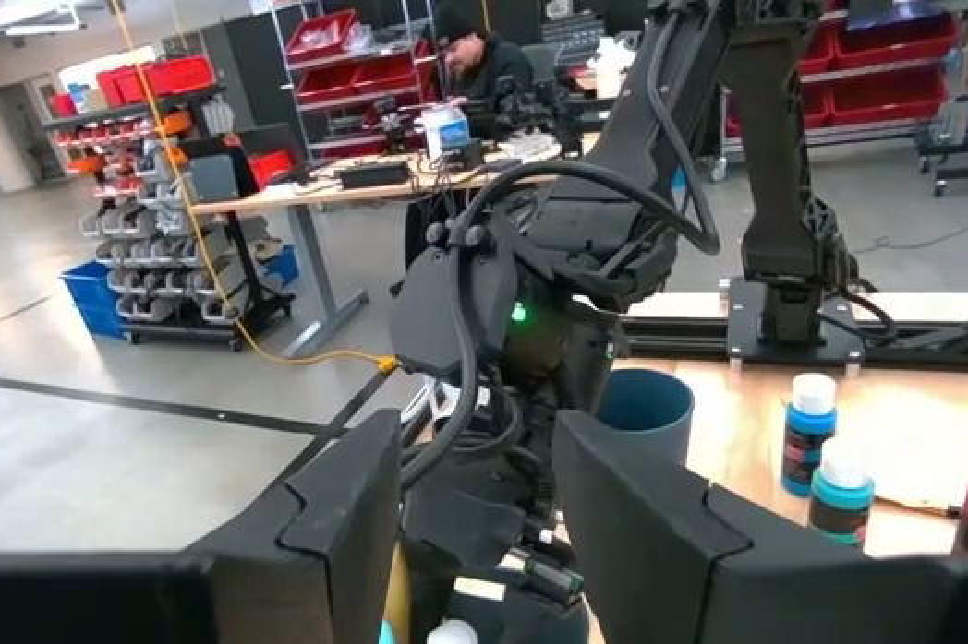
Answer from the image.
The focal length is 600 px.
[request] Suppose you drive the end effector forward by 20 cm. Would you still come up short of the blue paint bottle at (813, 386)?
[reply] Yes.
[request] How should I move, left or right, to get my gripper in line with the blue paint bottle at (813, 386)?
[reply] The blue paint bottle at (813, 386)? right.
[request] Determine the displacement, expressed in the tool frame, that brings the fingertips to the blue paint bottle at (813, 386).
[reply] You'd move 27.8 cm right, 13.0 cm down and 30.9 cm forward.
